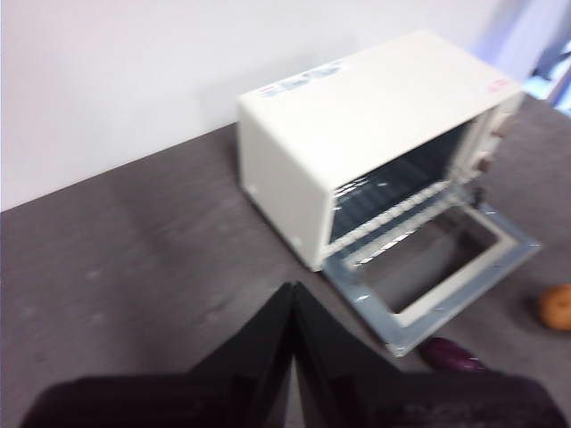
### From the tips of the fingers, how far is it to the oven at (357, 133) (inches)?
around 15.9 inches

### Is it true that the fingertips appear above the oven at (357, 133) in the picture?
no

